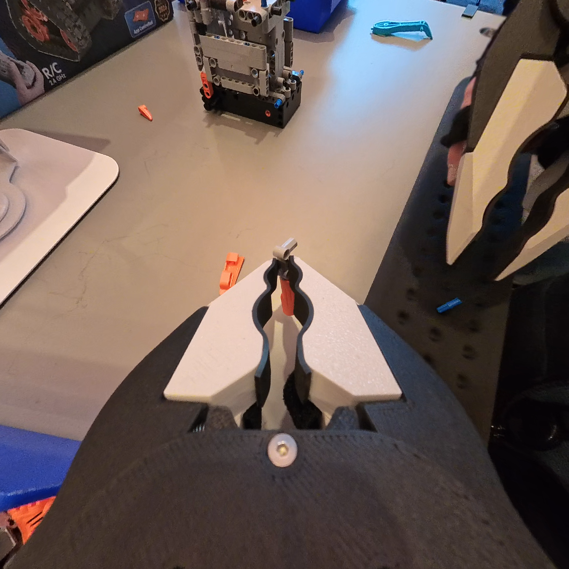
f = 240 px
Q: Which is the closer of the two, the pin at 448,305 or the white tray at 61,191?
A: the pin
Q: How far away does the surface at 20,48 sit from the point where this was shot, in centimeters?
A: about 26.8 cm
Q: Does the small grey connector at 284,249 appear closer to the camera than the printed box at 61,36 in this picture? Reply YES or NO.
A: YES
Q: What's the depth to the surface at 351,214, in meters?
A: about 0.239 m
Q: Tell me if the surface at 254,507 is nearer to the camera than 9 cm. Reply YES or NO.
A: YES
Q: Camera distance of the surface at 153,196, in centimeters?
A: about 24.2 cm
